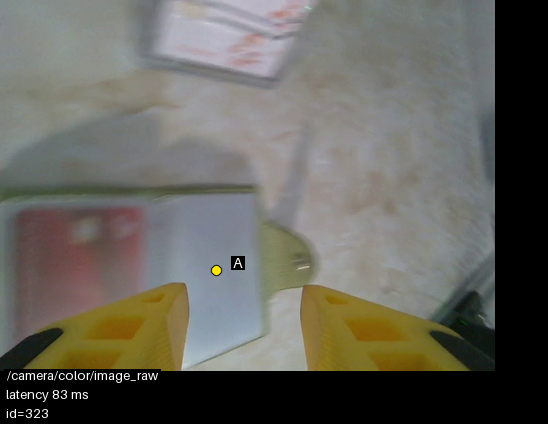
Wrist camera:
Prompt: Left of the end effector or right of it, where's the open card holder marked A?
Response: left

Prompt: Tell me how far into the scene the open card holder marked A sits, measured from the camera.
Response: 18.6 centimeters

